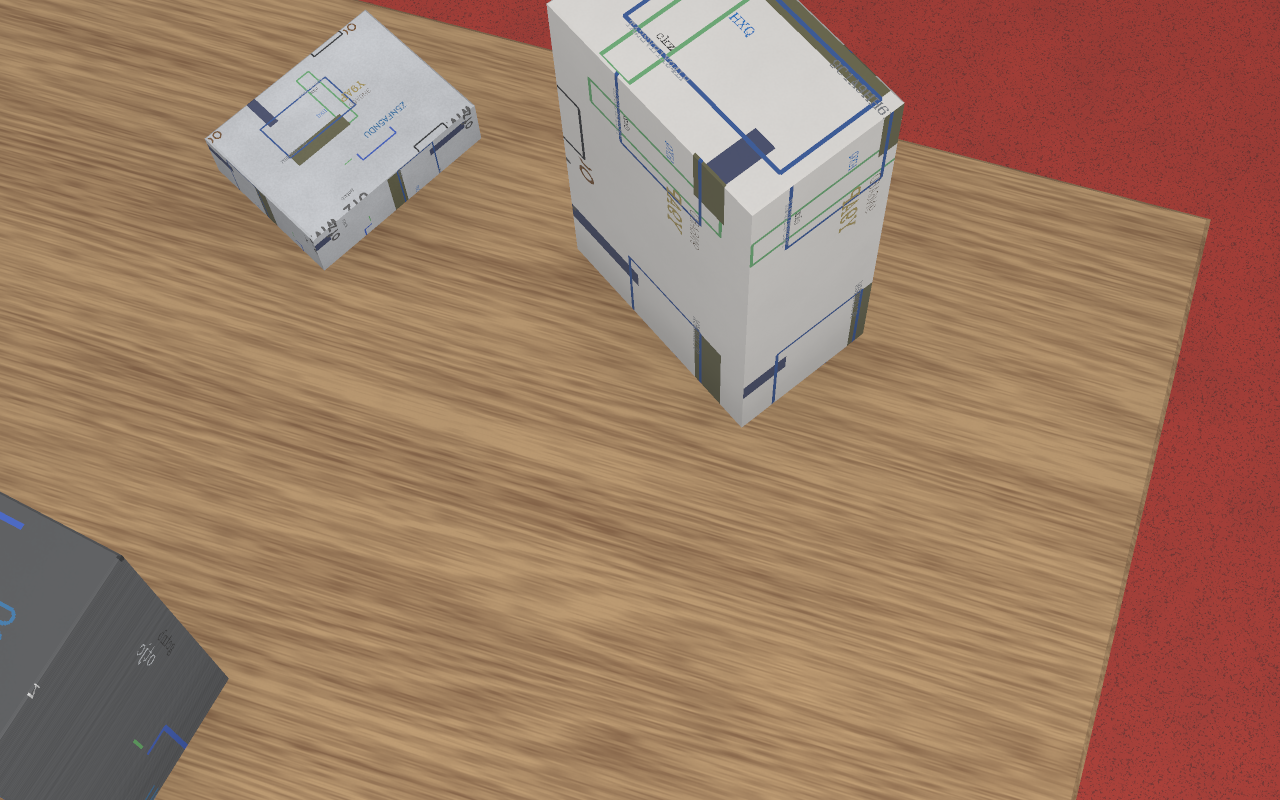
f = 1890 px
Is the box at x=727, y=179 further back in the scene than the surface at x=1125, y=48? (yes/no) no
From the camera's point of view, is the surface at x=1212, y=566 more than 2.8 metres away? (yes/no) no
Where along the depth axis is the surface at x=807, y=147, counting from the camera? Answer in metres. 0.577
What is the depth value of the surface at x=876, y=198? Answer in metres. 0.631
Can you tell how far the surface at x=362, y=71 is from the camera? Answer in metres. 0.760
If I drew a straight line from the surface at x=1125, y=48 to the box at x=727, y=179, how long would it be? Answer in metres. 1.033
